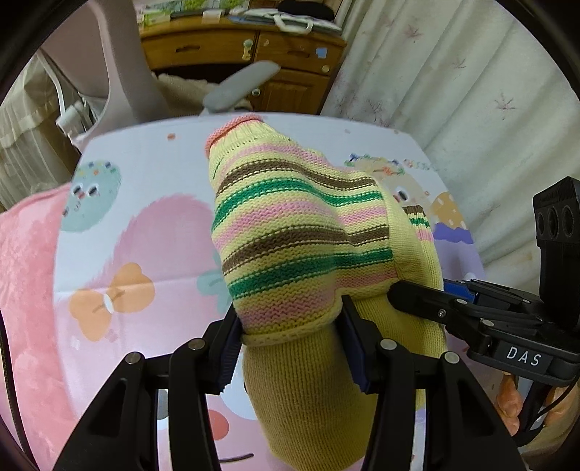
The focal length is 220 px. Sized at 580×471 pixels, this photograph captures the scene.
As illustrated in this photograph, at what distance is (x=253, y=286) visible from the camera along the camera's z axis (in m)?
0.095

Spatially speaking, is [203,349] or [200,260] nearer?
[203,349]

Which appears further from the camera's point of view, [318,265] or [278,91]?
[278,91]

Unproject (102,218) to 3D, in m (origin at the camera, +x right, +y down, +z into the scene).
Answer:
(-0.225, -0.033, 0.197)

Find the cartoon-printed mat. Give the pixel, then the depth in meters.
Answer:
[138, 188], 0.224 meters

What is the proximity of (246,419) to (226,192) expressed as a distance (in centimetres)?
19.5

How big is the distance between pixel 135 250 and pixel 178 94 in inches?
17.47

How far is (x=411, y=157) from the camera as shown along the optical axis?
39.4 centimetres

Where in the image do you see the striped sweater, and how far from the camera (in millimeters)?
(301,232), 100 millimeters

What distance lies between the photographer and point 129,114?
26.3 cm

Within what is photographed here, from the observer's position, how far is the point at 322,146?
0.326 m

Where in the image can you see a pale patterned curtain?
(453,73)

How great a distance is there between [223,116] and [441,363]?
39.4 centimetres

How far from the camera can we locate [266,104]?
0.826 meters

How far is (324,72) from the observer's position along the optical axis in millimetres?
723

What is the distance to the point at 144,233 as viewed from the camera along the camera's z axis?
0.206m

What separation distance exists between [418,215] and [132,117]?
44.6 cm

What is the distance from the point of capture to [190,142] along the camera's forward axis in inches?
10.68

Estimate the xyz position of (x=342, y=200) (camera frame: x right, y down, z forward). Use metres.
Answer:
(0.036, -0.030, 0.145)

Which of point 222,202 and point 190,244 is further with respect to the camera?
point 190,244
